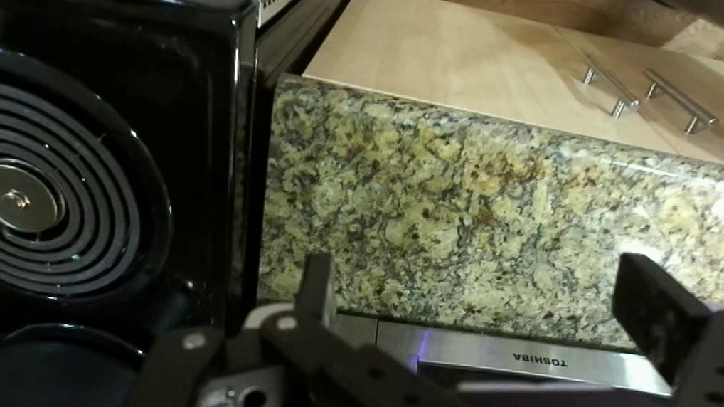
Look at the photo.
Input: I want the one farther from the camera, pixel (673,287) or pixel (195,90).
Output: Pixel (195,90).
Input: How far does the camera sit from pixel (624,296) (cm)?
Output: Roughly 15.3 cm.
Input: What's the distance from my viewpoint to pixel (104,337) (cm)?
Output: Roughly 50.5 cm.
